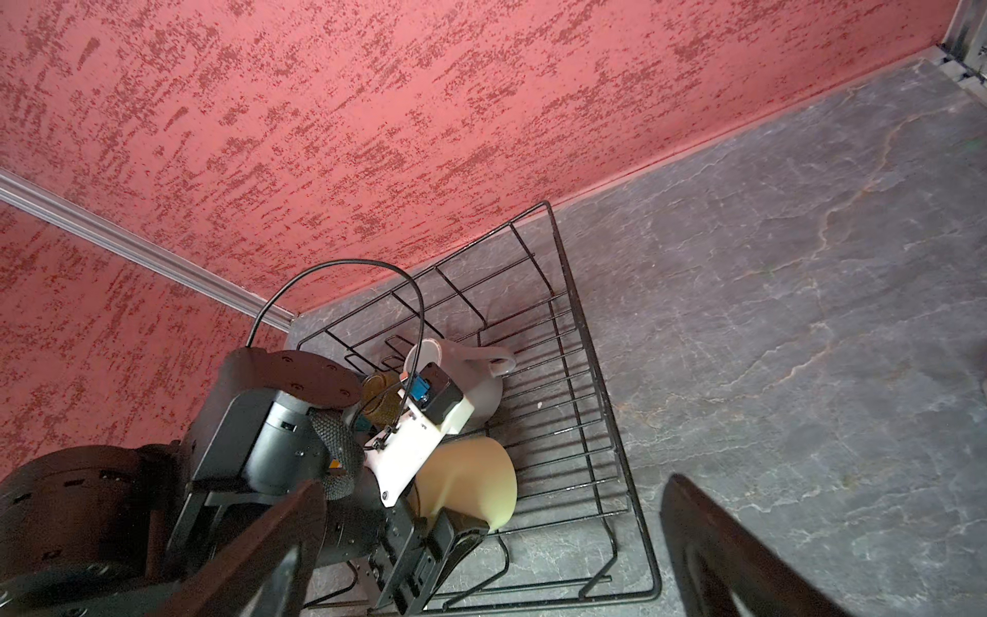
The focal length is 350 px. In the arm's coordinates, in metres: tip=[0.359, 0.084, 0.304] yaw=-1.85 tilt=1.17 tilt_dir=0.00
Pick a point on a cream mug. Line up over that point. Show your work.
Cream mug: at (470, 480)
Spot straight below the gripper: (640, 539)
Gap right in the image ≈ -0.124 m
Gap up in the image ≈ 0.040 m
Image right, in the arm's axes = (cos(yaw), sin(yaw)) = (cos(-1.85), sin(-1.85)) = (-0.276, -0.961)
Image up, in the arm's axes = (-sin(yaw), cos(yaw)) = (0.961, -0.276)
Move = gap right × image right + gap up × image up = -0.124 × (-0.276, -0.961) + 0.040 × (0.961, -0.276) = (0.073, 0.108) m
Target = tip + move = (0.359, 0.084) + (0.073, 0.108) = (0.432, 0.192) m
Distance to move = √(0.073² + 0.108²) = 0.130 m
Already lined up (within 0.02 m)? 0.130 ≥ 0.02, so no
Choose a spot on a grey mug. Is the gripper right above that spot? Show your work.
Grey mug: at (475, 379)
Spot straight below the gripper: (640, 539)
Gap right in the image ≈ -0.147 m
Gap up in the image ≈ 0.142 m
Image right, in the arm's axes = (cos(yaw), sin(yaw)) = (cos(-1.85), sin(-1.85)) = (-0.276, -0.961)
Image up, in the arm's axes = (-sin(yaw), cos(yaw)) = (0.961, -0.276)
Move = gap right × image right + gap up × image up = -0.147 × (-0.276, -0.961) + 0.142 × (0.961, -0.276) = (0.177, 0.102) m
Target = tip + move = (0.359, 0.084) + (0.177, 0.102) = (0.536, 0.186) m
Distance to move = √(0.177² + 0.102²) = 0.204 m
Lined up (within 0.02 m)? 0.204 ≥ 0.02, so no
